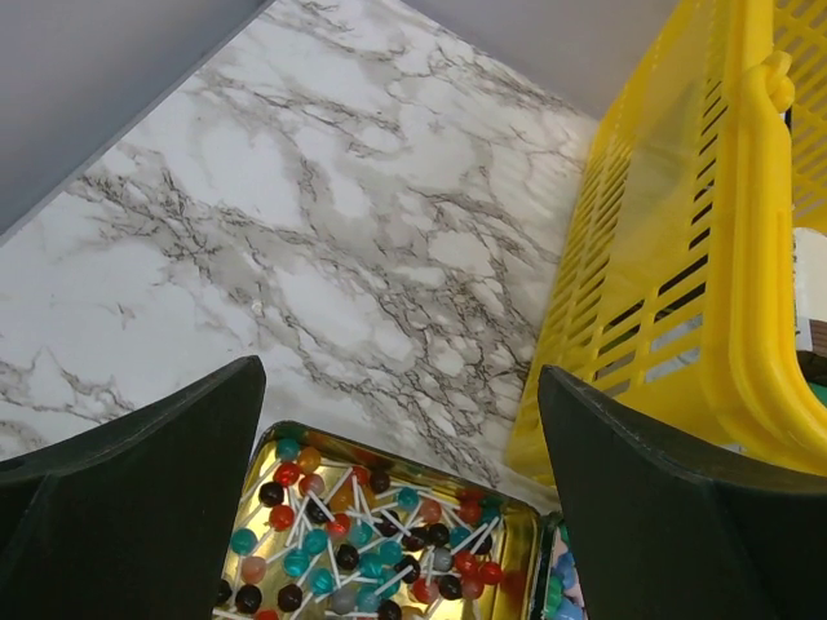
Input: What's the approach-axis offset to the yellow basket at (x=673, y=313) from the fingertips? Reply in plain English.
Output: 5.0 cm or so.
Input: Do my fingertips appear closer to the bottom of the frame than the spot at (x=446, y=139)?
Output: Yes.
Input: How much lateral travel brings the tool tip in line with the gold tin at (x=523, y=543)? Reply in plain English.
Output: Close to 7.1 cm right.
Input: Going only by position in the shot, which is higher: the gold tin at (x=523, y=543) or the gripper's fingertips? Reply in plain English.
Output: The gripper's fingertips are higher in the shot.
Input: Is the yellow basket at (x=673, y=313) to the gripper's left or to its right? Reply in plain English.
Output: For the yellow basket at (x=673, y=313), it's right.
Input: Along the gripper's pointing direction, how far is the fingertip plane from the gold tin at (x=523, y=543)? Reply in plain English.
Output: Something like 0.9 cm.
